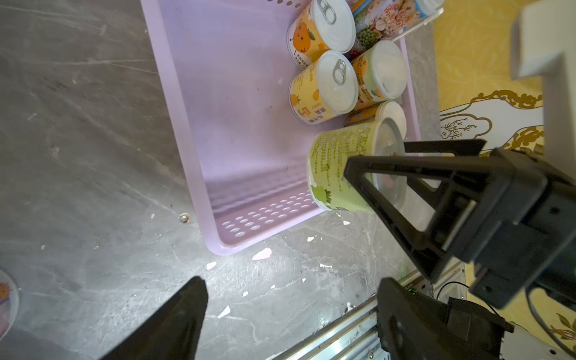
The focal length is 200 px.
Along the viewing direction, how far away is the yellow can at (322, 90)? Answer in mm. ~243 millimeters.
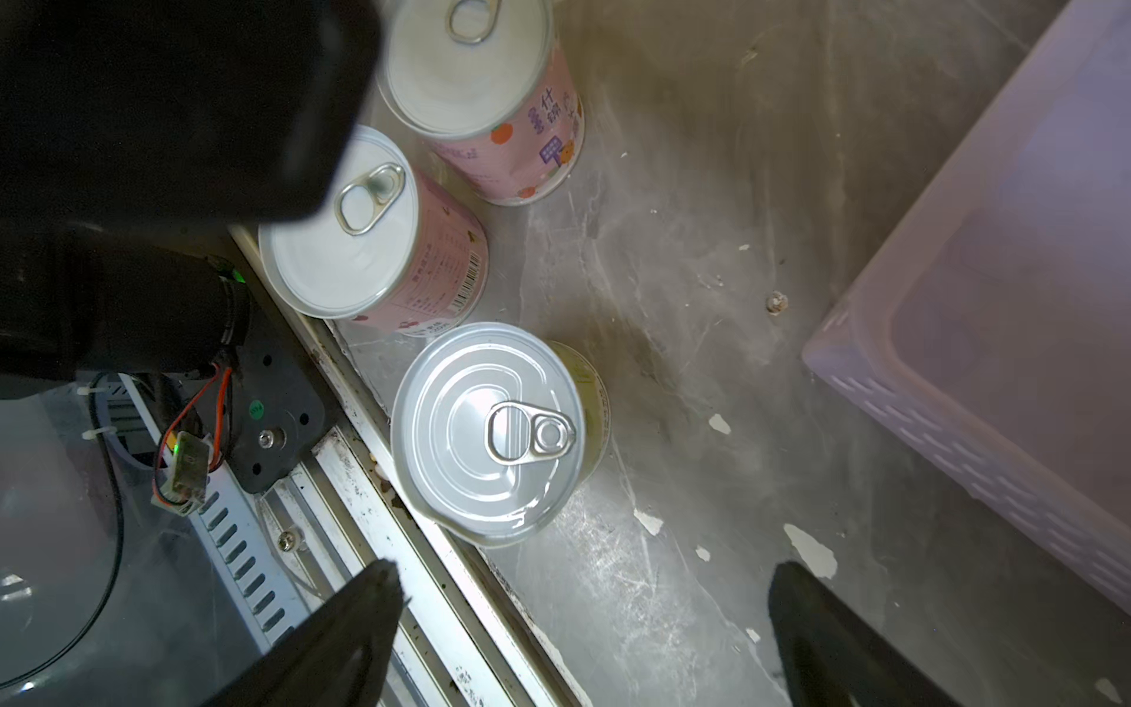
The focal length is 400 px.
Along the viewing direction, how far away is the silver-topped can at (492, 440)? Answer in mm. ~143 millimeters.
